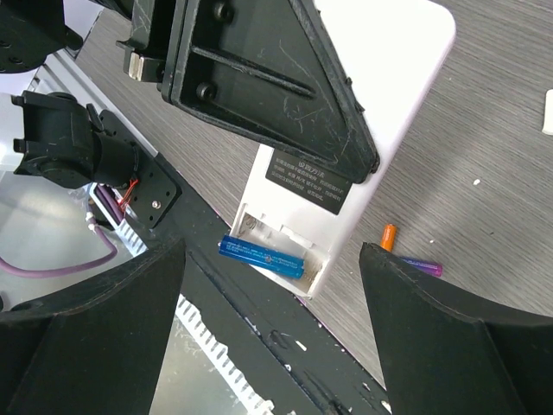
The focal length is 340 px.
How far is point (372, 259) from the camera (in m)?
0.131
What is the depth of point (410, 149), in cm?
30.9
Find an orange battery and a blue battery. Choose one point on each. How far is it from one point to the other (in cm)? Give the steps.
Orange battery: pixel (390, 233), depth ~ 30.2 cm
Blue battery: pixel (252, 254), depth ~ 16.2 cm
Offset in the image plane ~ 11.3 cm
Depth offset = 30.2 - 16.2 = 14.0 cm
Straight-line distance = sqrt(offset in the image plane**2 + depth offset**2) = sqrt(11.3**2 + 14.0**2) = 18.0 cm
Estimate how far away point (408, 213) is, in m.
0.305
